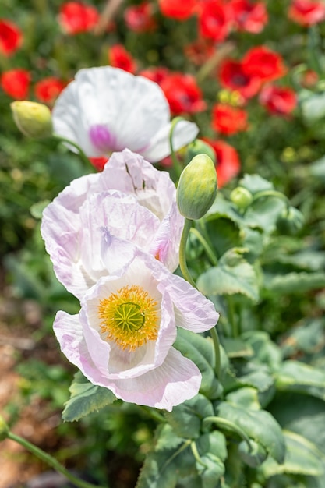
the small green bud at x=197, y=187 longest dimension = 3 centimeters.
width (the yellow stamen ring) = 3 centimeters.
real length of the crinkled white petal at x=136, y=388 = 7 centimeters.
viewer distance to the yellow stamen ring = 45 centimeters.
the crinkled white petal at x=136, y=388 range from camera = 42 centimeters.
